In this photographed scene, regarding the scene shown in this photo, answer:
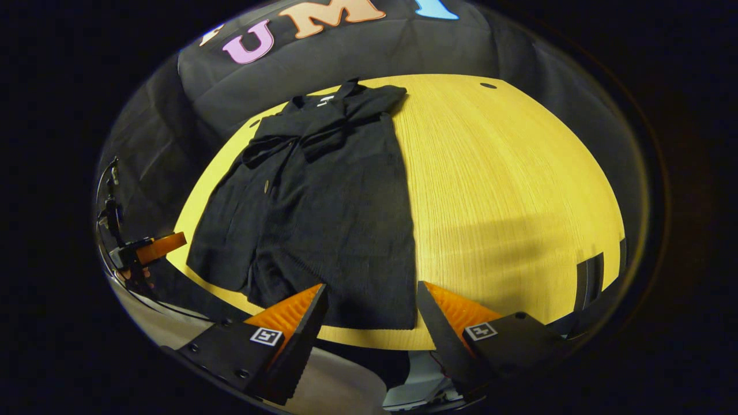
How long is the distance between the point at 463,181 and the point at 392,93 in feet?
0.93

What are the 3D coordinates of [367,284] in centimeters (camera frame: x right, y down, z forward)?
(0.2, 5.5, 15.0)

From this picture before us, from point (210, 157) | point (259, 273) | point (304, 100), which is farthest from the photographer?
point (210, 157)

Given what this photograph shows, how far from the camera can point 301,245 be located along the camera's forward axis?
0.598 ft

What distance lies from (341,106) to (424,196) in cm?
25.4

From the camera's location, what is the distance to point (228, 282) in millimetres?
190

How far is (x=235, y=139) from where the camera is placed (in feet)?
1.66

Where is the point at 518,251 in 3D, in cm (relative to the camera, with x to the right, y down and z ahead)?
(13.6, 2.6, 12.6)

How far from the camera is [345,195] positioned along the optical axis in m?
0.20

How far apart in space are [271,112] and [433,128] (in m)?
0.65

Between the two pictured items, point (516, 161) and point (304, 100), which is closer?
point (516, 161)

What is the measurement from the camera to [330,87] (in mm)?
524

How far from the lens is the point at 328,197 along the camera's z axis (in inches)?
8.08

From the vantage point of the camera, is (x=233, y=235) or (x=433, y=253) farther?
(x=233, y=235)

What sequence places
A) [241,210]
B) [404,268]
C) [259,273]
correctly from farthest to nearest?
[241,210], [259,273], [404,268]

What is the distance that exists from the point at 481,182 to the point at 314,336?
21.4 cm

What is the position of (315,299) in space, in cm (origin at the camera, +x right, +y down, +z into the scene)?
(-3.3, 5.6, 11.6)

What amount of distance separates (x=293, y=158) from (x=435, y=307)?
0.926 ft

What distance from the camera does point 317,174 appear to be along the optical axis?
9.08 inches

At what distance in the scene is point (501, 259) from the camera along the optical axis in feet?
0.42

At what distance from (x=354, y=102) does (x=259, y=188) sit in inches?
9.92

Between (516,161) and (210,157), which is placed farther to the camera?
(210,157)

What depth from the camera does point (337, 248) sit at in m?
0.17
